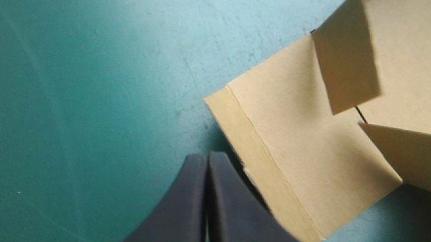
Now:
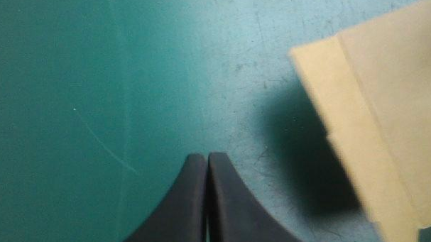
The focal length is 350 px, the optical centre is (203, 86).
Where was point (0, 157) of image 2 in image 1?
out of view
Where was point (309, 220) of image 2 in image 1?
out of view
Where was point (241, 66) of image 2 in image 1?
[179, 112]
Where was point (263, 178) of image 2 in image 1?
hidden
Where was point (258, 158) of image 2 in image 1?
hidden
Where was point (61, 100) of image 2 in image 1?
[4, 185]
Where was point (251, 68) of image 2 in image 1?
[189, 112]
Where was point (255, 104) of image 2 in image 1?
[199, 146]
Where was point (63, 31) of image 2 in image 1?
out of view
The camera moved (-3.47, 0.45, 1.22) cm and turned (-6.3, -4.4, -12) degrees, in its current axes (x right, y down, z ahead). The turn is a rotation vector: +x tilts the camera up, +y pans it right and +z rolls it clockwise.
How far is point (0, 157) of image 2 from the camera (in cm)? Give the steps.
Same point in image 1: out of view, so can't triangulate
Depth ≈ 32.5 cm
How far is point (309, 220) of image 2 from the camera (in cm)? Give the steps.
Same point in image 1: out of view, so can't triangulate
Depth ≈ 31.3 cm
